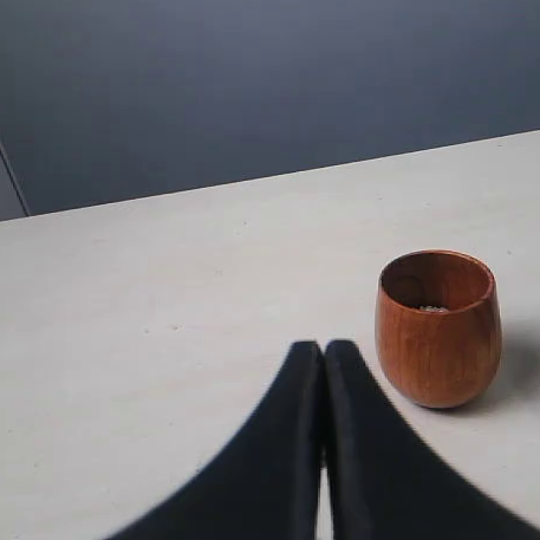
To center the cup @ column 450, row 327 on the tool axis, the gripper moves 7 centimeters right and 9 centimeters down.
